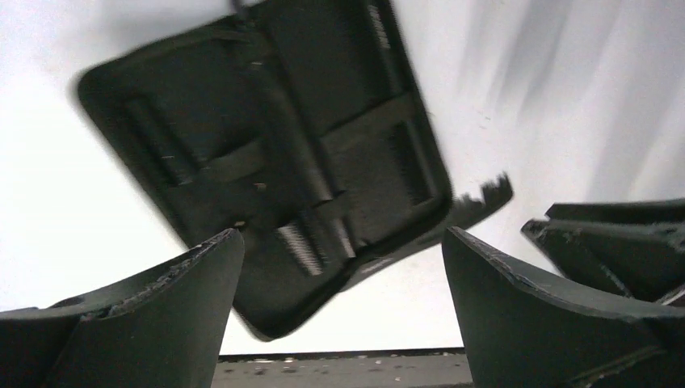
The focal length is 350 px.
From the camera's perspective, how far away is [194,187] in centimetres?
22.3

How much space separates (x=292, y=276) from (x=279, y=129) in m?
0.114

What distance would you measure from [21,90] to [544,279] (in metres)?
0.293

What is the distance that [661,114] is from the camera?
1.254 feet

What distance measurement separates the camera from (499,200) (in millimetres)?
349

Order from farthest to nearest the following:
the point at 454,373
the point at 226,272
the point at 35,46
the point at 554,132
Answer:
the point at 454,373, the point at 554,132, the point at 35,46, the point at 226,272

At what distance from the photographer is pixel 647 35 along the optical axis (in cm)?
34.4

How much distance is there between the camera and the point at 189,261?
10.5 cm

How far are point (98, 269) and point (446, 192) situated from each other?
288 millimetres

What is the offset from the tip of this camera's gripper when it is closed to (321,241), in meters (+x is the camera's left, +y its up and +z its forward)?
(0.018, -0.020, 0.139)

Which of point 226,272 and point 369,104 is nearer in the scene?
point 226,272

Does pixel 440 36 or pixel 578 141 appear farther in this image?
pixel 578 141

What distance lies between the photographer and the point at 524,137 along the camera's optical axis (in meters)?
0.336

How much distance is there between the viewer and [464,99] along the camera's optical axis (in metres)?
0.304

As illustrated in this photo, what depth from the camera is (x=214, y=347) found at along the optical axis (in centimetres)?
11.9

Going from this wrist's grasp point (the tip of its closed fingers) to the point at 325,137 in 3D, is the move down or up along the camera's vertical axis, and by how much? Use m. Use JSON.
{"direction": "up", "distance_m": 0.063}

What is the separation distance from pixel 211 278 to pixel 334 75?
186 mm

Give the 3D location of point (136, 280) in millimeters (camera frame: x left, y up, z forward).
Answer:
(55, -23, 91)

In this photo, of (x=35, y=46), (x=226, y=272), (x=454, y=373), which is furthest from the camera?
(x=454, y=373)

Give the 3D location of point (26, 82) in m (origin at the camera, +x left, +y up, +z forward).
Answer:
(0.196, 0.069, 0.212)

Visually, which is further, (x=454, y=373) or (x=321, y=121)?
(x=454, y=373)

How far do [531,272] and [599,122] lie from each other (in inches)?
13.97

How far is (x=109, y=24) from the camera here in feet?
0.707

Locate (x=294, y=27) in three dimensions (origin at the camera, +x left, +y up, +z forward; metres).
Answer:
(0.035, 0.115, 0.238)

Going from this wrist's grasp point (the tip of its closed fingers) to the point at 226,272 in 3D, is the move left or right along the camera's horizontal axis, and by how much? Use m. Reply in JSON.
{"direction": "left", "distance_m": 0.043}

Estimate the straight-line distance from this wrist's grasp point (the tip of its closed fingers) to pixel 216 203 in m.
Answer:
0.120

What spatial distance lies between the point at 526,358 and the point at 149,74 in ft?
0.742
